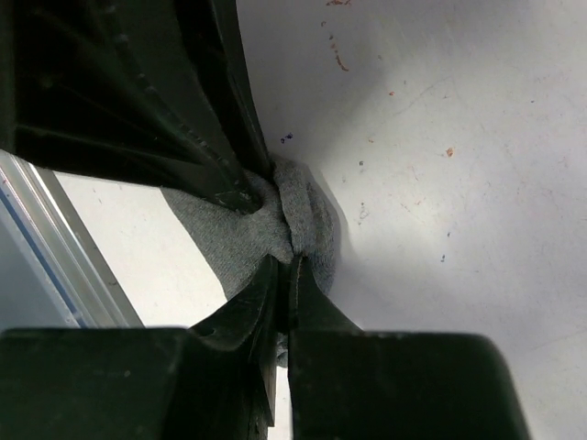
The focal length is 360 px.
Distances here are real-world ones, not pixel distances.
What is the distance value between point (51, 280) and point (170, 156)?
26.1 cm

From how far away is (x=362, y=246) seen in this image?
0.489 feet

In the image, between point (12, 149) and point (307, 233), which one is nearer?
point (12, 149)

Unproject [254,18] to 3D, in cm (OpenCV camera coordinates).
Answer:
(-1.8, -7.6, 13.7)

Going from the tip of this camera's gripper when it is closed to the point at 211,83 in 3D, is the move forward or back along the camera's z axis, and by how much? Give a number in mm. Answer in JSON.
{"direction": "back", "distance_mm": 42}

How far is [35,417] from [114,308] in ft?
0.892

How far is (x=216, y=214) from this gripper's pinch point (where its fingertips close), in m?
0.036

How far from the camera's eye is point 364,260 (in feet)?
0.495

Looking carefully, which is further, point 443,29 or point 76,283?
point 76,283

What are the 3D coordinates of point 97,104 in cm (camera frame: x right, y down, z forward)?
(-5.4, -3.0, 9.4)

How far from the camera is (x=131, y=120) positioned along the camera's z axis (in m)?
0.099

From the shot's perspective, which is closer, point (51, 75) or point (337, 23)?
point (51, 75)

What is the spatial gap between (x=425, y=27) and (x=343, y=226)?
77 millimetres

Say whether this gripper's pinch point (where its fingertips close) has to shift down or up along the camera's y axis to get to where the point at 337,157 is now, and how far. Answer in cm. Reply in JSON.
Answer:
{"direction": "up", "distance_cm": 4.2}

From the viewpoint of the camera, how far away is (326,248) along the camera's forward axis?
14.8cm

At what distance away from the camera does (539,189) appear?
0.365ft

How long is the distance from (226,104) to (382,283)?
0.306ft

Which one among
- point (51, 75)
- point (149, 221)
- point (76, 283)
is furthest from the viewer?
point (76, 283)

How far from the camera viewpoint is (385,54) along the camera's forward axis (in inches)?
4.69

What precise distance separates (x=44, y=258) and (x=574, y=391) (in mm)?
348

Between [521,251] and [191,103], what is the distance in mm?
113

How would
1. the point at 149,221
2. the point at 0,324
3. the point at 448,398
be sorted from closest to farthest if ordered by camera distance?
the point at 448,398, the point at 149,221, the point at 0,324

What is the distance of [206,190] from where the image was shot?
0.130 meters

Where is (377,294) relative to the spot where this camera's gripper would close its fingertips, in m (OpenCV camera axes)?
(0.038, 0.014, 0.005)

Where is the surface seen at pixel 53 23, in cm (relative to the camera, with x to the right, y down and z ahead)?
(-4.6, -3.6, 6.7)

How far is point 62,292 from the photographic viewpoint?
0.297 m

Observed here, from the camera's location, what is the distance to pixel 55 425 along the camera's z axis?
0.029m
